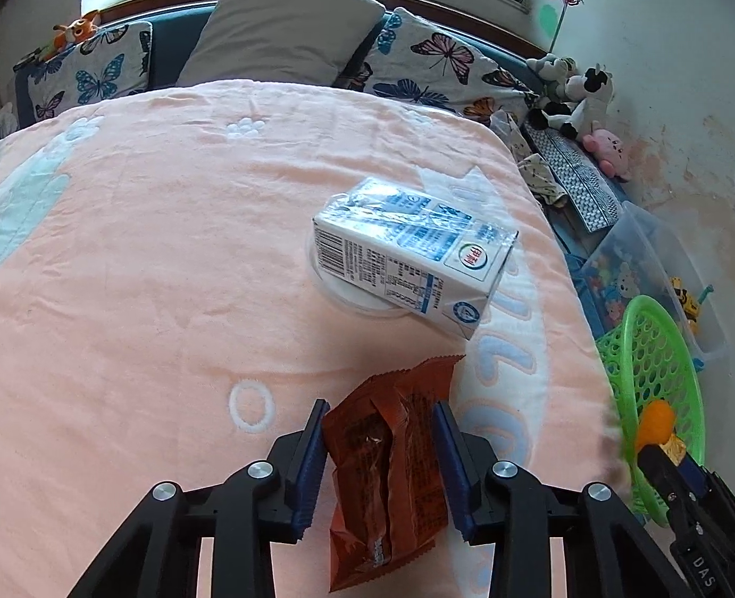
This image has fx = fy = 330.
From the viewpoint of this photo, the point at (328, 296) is 20.5 centimeters away.
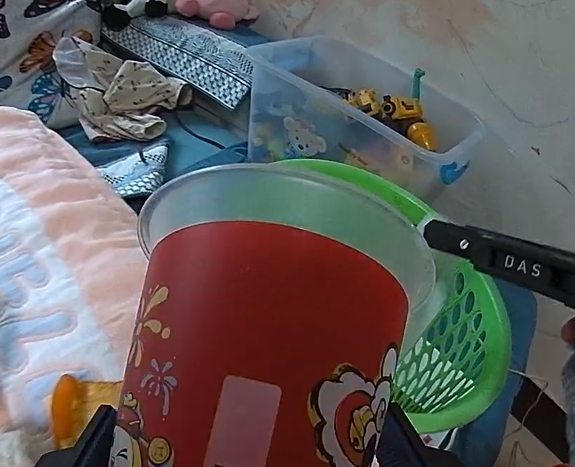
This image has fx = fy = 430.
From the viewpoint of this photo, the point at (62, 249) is 28.3 centimeters away.
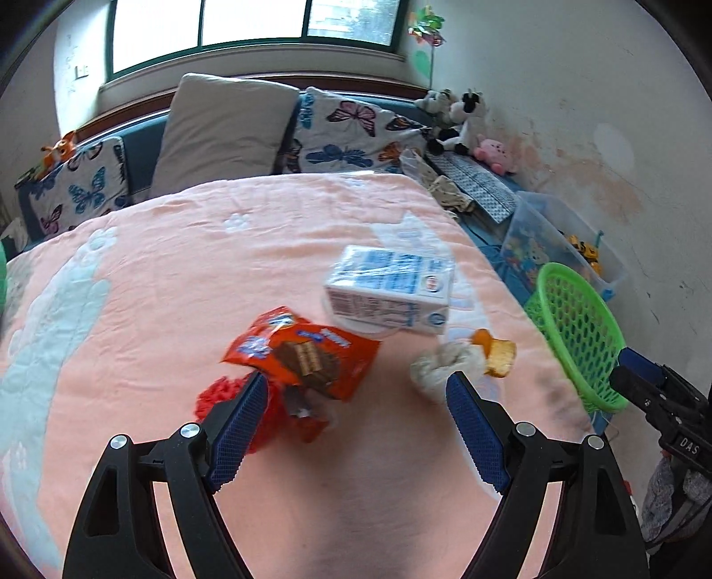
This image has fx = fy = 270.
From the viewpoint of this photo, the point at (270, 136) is 87.5 centimeters away.
